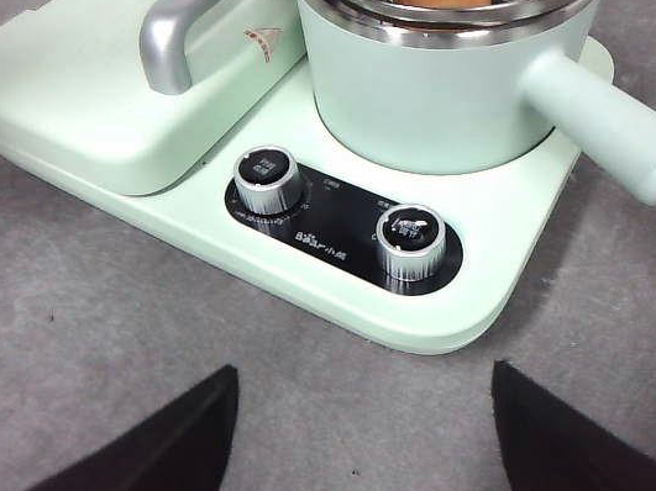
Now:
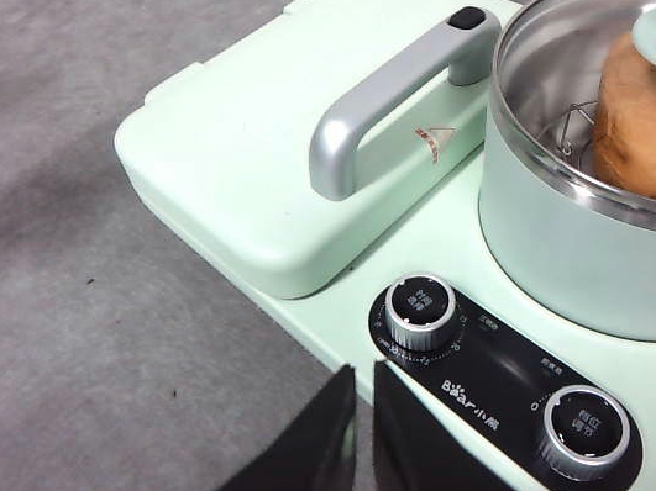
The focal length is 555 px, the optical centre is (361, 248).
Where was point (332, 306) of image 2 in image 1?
[189, 195]
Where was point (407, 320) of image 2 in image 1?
[254, 183]
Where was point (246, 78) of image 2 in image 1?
[78, 12]
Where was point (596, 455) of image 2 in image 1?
[419, 249]
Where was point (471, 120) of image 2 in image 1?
[295, 20]
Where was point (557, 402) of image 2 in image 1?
[386, 219]
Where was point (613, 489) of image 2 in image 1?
[441, 281]
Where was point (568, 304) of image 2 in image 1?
[393, 152]
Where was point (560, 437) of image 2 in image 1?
[392, 244]
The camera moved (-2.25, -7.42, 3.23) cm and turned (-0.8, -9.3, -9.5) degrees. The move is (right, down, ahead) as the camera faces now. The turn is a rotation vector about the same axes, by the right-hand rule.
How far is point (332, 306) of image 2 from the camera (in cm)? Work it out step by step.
Match in image 1: (189, 195)
Lens distortion: small
With the camera's turn undone = (189, 195) rotated by (0.8, 9.3, 9.5) degrees = (294, 170)
Parallax in y = 170 - 306 = -136 px
Pixels from centre = 170 - 248 = -78 px
Depth = (focal length × move down - pixels from centre × move ahead) / parallax = (555 × (-7.42) - (-78) × 3.23) / (-136) = (-4118.1 - (-251.94)) / (-136) = -3866.16 / (-136) = 28.4 cm
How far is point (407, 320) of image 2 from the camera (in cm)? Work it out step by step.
Match in image 1: (254, 183)
Lens distortion: small
With the camera's turn undone = (254, 183) rotated by (0.8, 9.3, 9.5) degrees = (357, 167)
Parallax in y = 167 - 320 = -153 px
Pixels from centre = 167 - 248 = -81 px
Depth = (focal length × move down - pixels from centre × move ahead) / parallax = (555 × (-7.42) - (-81) × 3.23) / (-153) = (-4118.1 - (-261.63)) / (-153) = -3856.47 / (-153) = 25.2 cm
